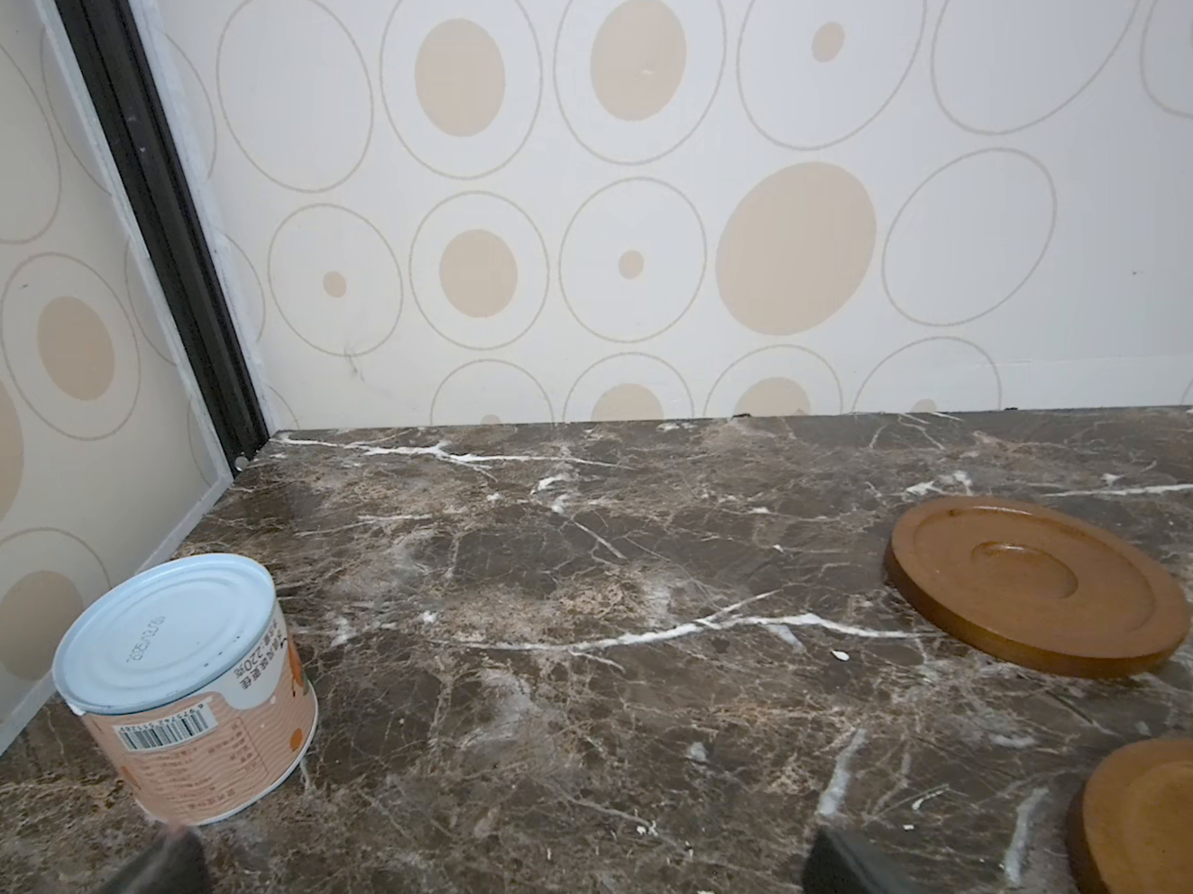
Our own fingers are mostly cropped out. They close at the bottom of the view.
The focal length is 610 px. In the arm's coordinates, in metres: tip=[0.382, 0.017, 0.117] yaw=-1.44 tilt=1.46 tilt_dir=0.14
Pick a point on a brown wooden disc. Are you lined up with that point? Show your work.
Brown wooden disc: at (1019, 579)
Where the gripper would land if lowered straight down: below the picture
Gap right in the picture ≈ 0.234 m
Gap up in the picture ≈ 0.170 m
Picture right, in the arm's axes = (cos(yaw), sin(yaw)) = (cos(-1.44), sin(-1.44)) = (0.130, -0.991)
Picture up, in the arm's axes = (-sin(yaw), cos(yaw)) = (0.991, 0.130)
Move = gap right · picture right + gap up · picture up = 0.234 · (0.130, -0.991) + 0.170 · (0.991, 0.130) = (0.199, -0.210) m
Goal = tip + move = (0.382, 0.017) + (0.199, -0.210) = (0.581, -0.193) m
Distance to move = √(0.199² + (-0.210)²) = 0.289 m
Lined up (within 0.02 m)? 0.289 ≥ 0.02, so no
